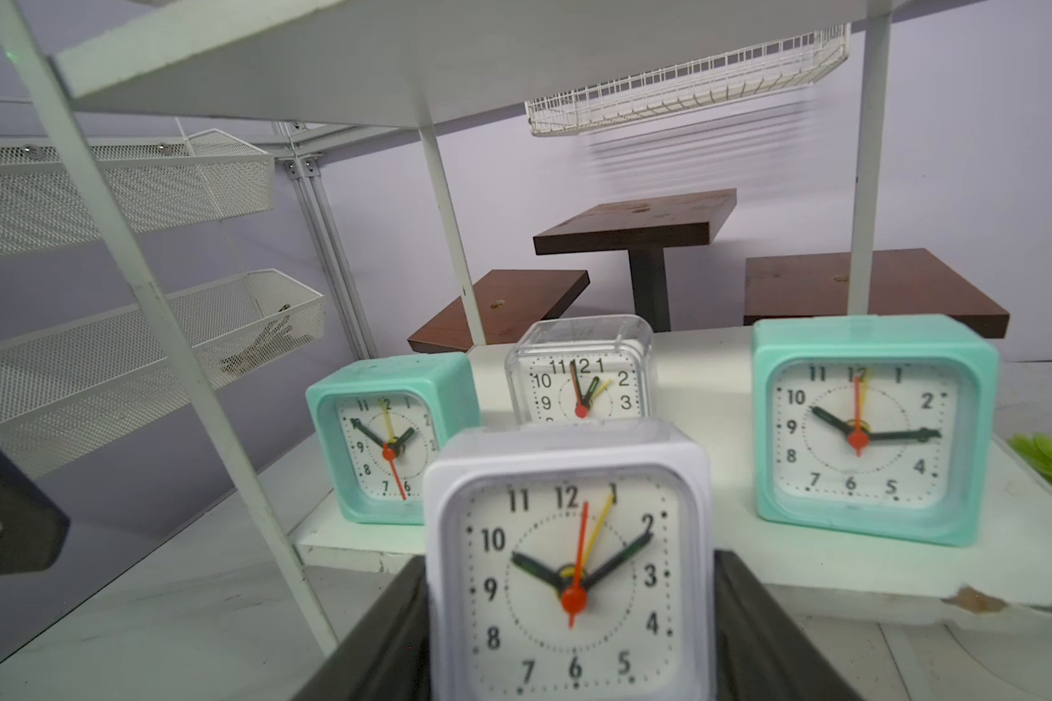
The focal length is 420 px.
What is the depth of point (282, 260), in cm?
67.3
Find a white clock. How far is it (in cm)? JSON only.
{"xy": [574, 361], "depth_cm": 17.1}
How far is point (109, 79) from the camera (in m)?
0.116
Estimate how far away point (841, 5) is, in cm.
18.8
